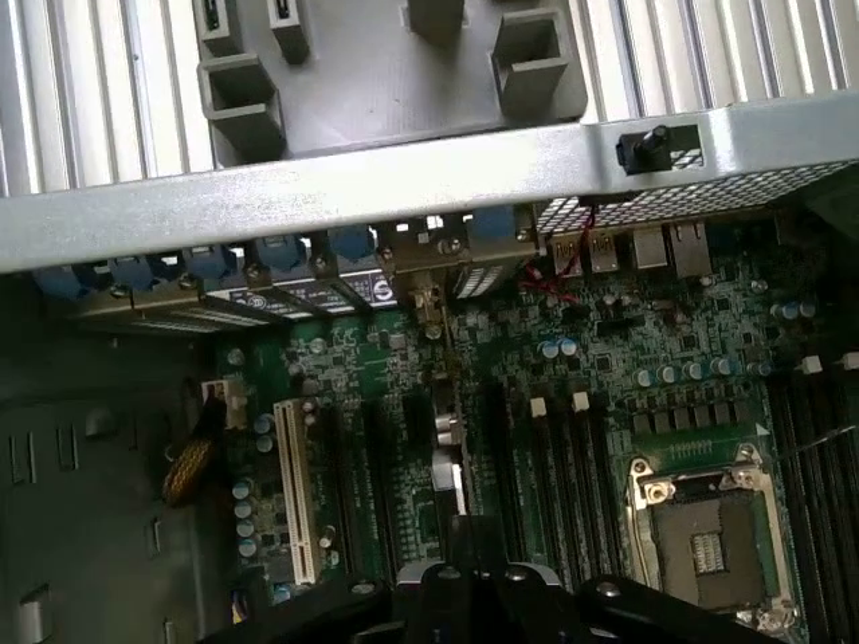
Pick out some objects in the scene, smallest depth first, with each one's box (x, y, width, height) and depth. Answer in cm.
white PCI slot: [274, 400, 47, 184]; 25.6 cm
black RAM slot: [768, 377, 63, 264]; 26.1 cm
black RAM slot: [549, 405, 40, 185]; 26.2 cm
black RAM slot: [569, 408, 36, 169]; 26.3 cm
black RAM slot: [323, 408, 39, 168]; 26.4 cm
black RAM slot: [483, 382, 43, 180]; 26.4 cm
black RAM slot: [587, 407, 36, 167]; 26.4 cm
red wire: [519, 205, 80, 97]; 26.4 cm
black RAM slot: [530, 416, 40, 170]; 26.5 cm
green computer motherboard: [217, 221, 614, 420]; 26.5 cm
black RAM slot: [361, 401, 40, 183]; 26.5 cm

